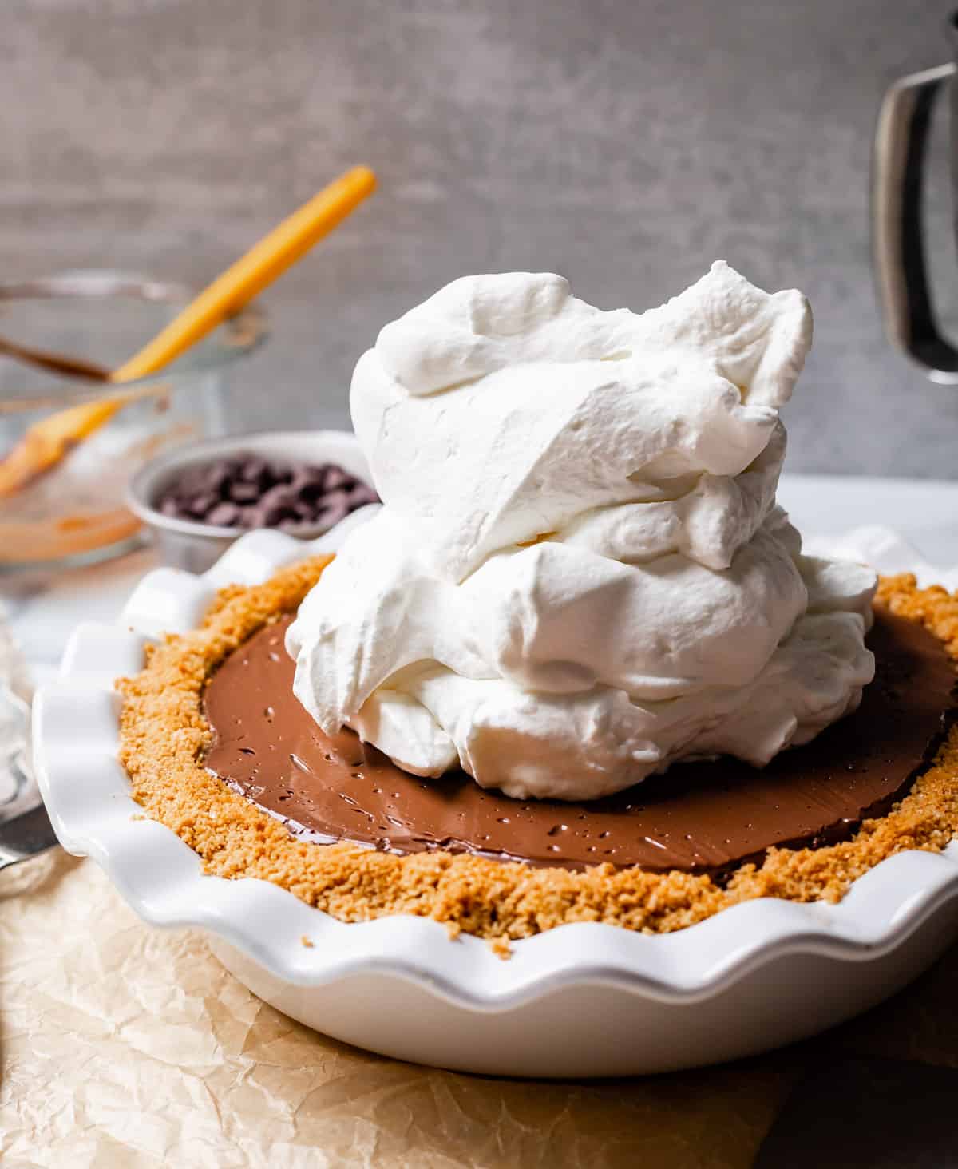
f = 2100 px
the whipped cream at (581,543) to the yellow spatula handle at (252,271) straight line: 337 mm
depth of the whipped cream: 604 mm
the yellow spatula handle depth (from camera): 892 mm
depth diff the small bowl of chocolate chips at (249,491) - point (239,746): 203 mm
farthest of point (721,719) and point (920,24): Point (920,24)
